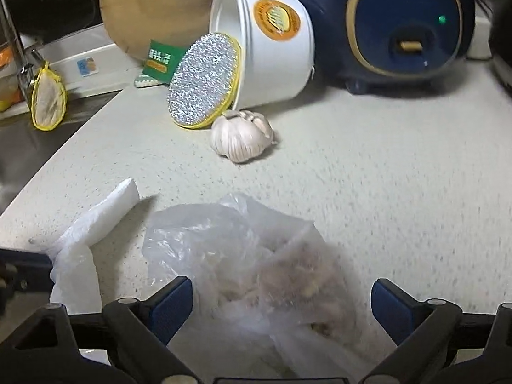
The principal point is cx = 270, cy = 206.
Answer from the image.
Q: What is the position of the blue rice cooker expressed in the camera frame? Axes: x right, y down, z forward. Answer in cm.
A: 9.7, -17.6, 25.6
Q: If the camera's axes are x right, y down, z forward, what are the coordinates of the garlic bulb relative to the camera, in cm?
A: -3.2, -5.1, 27.1
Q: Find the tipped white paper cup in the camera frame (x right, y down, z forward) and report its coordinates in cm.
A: -0.8, -12.9, 28.0
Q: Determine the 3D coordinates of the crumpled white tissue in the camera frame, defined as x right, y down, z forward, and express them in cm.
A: -12.9, 1.5, 22.4
